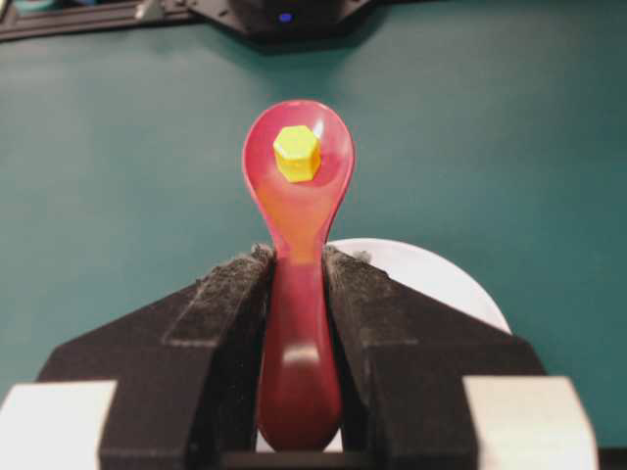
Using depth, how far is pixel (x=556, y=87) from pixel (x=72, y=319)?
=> 43 centimetres
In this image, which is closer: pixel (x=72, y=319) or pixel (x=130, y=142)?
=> pixel (x=72, y=319)
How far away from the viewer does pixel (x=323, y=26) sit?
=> 59 centimetres
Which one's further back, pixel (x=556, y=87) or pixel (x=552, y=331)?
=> pixel (x=556, y=87)
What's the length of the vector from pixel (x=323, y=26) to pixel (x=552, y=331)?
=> 35 centimetres
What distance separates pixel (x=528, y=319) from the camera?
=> 41 centimetres
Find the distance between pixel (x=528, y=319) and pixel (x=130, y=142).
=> 35 centimetres
